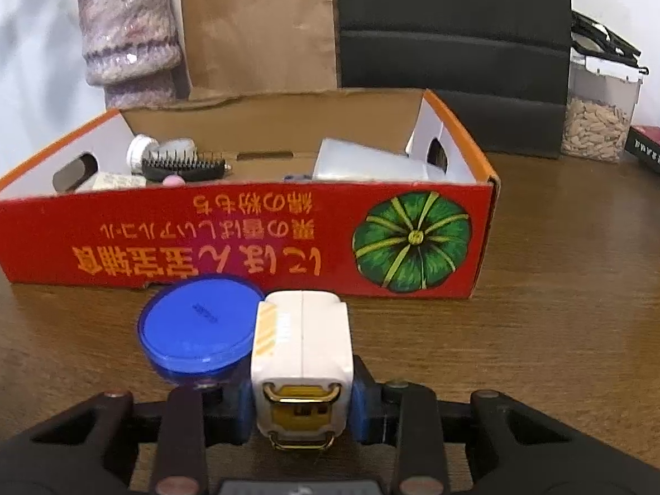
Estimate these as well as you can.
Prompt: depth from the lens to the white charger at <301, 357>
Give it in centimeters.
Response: Around 12.0cm.

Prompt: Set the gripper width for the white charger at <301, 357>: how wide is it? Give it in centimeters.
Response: Looks like 2.9cm.

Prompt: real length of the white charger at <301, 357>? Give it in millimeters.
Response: Probably 55mm.

